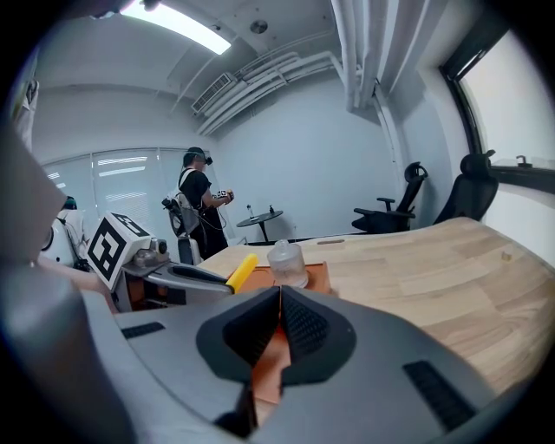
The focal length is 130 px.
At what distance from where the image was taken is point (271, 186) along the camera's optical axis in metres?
2.293

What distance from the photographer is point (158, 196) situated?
1.586 metres

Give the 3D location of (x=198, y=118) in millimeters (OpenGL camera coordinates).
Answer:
(-1722, 2187, -2071)

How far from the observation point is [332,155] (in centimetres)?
173.4

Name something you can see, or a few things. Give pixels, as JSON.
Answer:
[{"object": "person", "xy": [199, 208]}]

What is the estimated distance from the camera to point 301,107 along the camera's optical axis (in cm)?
168.4

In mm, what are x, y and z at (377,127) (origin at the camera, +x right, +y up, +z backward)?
(1367, 1311, -1337)

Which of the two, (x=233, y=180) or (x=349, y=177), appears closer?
(x=349, y=177)

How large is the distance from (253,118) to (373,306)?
9.470 ft

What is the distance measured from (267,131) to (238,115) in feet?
2.815

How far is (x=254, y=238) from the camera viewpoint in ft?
9.017

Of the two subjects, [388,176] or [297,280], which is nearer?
[297,280]

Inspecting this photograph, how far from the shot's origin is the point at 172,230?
1745 mm

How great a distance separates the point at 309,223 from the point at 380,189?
1.227 metres

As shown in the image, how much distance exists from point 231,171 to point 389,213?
8.903ft

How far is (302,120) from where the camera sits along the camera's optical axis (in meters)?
1.751

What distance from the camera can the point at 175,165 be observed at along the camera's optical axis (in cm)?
181.6
